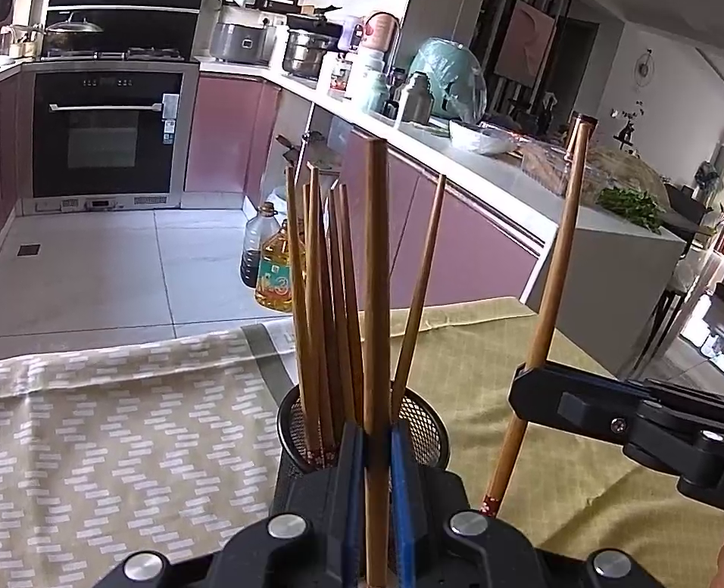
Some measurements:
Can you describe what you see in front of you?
My black gripper is holding a wooden chopstick in front of a black mesh holder with more chopsticks in it, and another black gripper on the right holds a chopstick too. Behind them is a kitchen with pinkish cabinets, a built-in oven and a white counter crowded with pots, bottles and other items. Bottles of dark and golden liquid stand on the tiled floor.

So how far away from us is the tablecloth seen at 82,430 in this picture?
283 millimetres.

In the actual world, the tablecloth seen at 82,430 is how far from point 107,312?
1444 millimetres.

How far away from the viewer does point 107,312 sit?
1527 millimetres.

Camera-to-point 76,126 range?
1867 millimetres.

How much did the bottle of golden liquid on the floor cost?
I can't tell from the photo.

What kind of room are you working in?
I'm in a home kitchen.

